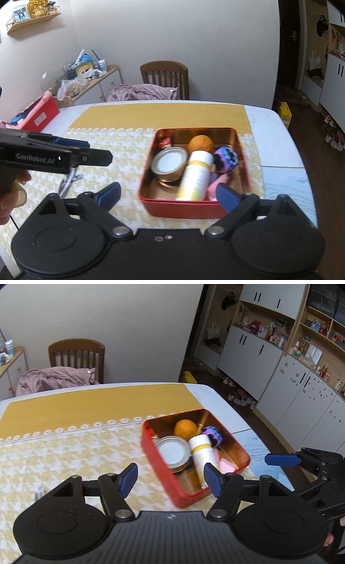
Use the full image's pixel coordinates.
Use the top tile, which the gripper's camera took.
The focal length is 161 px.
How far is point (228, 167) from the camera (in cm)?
27.9
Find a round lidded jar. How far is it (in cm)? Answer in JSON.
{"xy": [169, 163], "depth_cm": 32.1}
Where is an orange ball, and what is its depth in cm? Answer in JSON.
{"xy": [200, 143], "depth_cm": 31.9}
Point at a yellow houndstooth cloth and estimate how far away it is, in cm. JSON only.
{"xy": [121, 151], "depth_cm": 42.4}
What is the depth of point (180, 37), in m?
0.947
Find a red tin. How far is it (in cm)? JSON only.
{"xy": [183, 208], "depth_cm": 23.7}
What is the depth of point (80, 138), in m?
0.506
